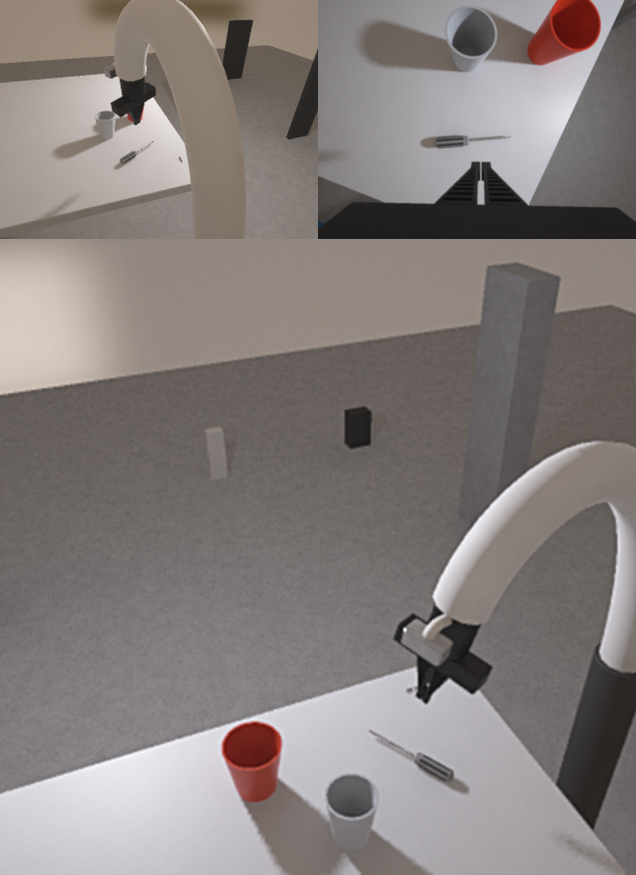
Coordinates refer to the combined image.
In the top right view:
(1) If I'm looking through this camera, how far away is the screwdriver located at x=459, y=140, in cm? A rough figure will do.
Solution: Approximately 24cm.
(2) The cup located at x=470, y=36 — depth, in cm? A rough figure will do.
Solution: Approximately 22cm.
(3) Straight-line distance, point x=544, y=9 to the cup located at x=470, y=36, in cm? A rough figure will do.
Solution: Approximately 18cm.
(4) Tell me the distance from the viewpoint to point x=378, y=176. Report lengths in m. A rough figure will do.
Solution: Approximately 0.23m.
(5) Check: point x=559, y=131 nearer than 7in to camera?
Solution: No.
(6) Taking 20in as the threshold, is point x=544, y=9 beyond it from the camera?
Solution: No.
